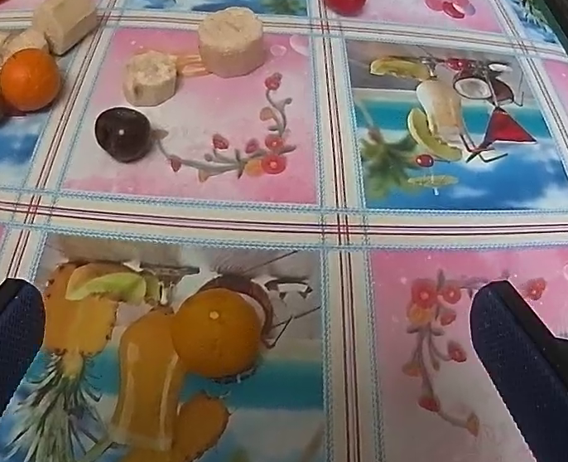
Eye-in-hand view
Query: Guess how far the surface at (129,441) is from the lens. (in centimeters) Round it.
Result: 17
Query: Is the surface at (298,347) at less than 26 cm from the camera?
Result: yep
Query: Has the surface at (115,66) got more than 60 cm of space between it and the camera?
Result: nope
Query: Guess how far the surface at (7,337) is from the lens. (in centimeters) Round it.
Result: 9
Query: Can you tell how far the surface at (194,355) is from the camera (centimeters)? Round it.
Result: 17
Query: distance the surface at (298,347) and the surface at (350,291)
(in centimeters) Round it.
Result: 3
